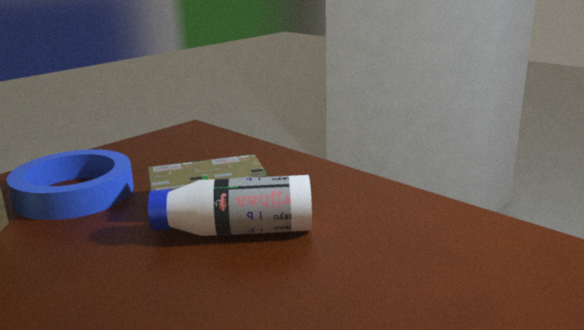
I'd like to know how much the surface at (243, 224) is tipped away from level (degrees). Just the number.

75

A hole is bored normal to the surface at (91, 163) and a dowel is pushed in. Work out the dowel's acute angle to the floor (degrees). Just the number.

0

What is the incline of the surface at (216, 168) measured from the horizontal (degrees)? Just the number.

0

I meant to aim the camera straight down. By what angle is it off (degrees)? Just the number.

69

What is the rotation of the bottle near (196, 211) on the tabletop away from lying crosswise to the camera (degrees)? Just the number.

3

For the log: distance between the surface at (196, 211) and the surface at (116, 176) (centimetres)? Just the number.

11.4

